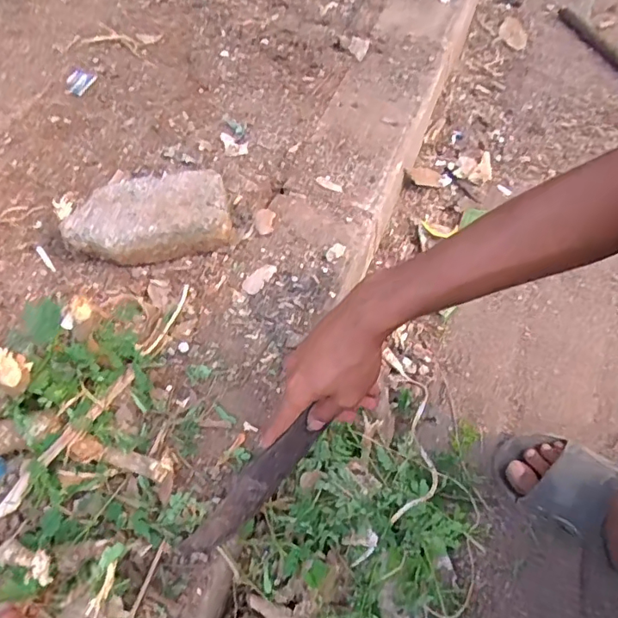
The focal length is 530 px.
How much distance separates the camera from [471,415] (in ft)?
2.214

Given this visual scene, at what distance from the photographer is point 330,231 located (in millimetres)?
714

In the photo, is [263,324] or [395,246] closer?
[263,324]

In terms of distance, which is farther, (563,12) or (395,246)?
(563,12)

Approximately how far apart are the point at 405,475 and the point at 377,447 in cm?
4.6

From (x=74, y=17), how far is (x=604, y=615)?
130.4 cm

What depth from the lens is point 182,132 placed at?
33.75 inches

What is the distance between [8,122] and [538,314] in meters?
0.909

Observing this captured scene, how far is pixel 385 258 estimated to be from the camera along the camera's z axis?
2.629 feet

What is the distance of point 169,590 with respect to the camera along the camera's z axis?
1.583 feet

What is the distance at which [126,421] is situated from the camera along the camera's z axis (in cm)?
56.0

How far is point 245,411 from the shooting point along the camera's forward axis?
0.580m

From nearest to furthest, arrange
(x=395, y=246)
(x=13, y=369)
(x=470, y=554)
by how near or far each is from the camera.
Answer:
(x=13, y=369), (x=470, y=554), (x=395, y=246)

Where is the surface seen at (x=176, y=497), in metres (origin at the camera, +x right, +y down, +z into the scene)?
(-0.132, 0.188, 0.527)

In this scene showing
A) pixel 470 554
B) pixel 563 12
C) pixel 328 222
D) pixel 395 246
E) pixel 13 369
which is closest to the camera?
pixel 13 369

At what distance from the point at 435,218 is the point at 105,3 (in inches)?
33.21

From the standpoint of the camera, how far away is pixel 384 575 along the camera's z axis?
1.774ft

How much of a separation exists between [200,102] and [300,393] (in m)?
0.653

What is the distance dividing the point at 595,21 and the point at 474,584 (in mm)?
1197

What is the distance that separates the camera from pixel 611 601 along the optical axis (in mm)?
557

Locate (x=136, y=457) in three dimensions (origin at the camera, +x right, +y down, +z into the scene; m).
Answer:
(-0.166, 0.143, 0.506)

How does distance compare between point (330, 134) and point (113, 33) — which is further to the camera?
point (113, 33)

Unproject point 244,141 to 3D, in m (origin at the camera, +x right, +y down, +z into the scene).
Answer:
(-0.102, -0.264, 0.830)
